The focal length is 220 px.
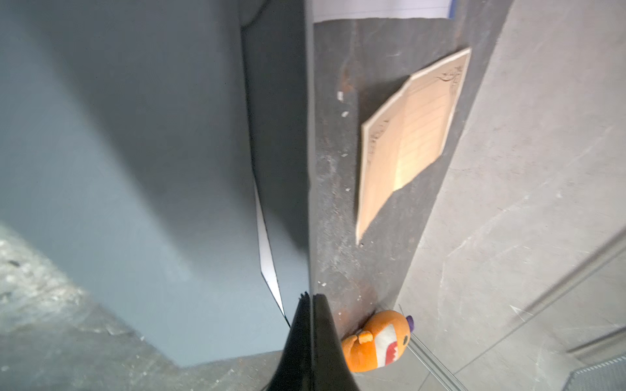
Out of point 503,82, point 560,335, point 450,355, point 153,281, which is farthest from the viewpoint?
point 450,355

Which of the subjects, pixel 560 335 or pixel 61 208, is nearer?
pixel 61 208

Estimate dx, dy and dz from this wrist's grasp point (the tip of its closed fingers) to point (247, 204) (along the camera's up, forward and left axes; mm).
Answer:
(41, 34, 39)

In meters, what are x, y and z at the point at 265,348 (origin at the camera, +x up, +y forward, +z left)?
(-0.167, 0.241, 0.051)

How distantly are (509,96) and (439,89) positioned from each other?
182 millimetres

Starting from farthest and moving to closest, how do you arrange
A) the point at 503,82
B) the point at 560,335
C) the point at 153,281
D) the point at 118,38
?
the point at 560,335 → the point at 503,82 → the point at 153,281 → the point at 118,38

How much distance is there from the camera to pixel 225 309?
0.545 ft

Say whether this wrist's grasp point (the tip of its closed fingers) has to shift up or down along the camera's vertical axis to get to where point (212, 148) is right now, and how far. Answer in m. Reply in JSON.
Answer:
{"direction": "up", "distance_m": 0.067}

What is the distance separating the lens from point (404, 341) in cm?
51.3

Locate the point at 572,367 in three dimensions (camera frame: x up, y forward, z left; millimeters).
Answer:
(-315, 405, -482)

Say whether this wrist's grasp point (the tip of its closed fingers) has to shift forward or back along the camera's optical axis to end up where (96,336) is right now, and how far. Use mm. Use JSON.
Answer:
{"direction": "forward", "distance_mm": 19}

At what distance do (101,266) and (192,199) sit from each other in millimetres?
47

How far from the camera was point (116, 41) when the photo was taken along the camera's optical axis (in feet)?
0.233

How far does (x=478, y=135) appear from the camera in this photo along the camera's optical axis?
0.365m

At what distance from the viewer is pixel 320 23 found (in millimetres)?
115

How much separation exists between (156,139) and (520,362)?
76.7 centimetres

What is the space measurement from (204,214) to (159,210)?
0.020 metres

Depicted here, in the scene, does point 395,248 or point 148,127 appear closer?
point 148,127

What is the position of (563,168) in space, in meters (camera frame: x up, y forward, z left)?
(0.023, 0.303, -0.349)

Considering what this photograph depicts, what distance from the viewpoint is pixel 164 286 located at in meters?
0.125

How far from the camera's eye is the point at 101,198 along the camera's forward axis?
8.8cm

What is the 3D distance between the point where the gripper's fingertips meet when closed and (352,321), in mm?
428

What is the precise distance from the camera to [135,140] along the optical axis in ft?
0.282

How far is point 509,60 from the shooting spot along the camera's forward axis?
0.299 meters

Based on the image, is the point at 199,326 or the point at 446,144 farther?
the point at 446,144

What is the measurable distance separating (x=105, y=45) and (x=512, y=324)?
0.706 m
